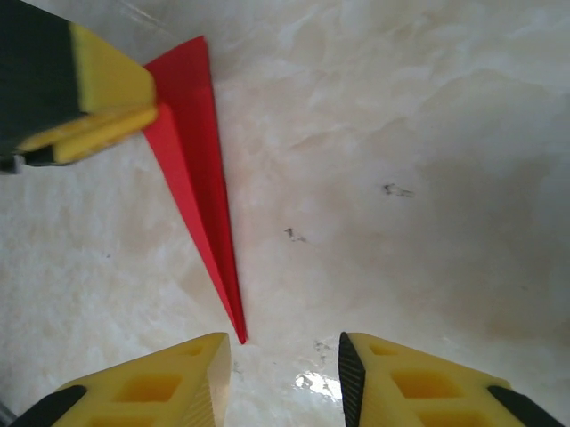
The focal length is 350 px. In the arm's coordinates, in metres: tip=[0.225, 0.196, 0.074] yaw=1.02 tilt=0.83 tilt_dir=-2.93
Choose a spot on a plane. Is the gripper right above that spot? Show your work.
Plane: pixel (191, 151)
Going straight down, the gripper lands at: (382, 316)
Gap right in the image ≈ -0.112 m
Gap up in the image ≈ 0.089 m
Image right, in the arm's axes = (cos(yaw), sin(yaw)) = (cos(1.02), sin(1.02)) = (0.523, 0.852)
Image up, in the arm's axes = (-sin(yaw), cos(yaw)) = (-0.852, 0.523)
Move = gap right * image right + gap up * image up = -0.112 * (0.523, 0.852) + 0.089 * (-0.852, 0.523) = (-0.134, -0.049) m
Goal = tip + move = (0.225, 0.196) + (-0.134, -0.049) = (0.091, 0.147) m
Distance to move = sqrt((-0.134)^2 + (-0.049)^2) = 0.143 m
Lined up (within 0.02 m)? 0.143 >= 0.02, so no
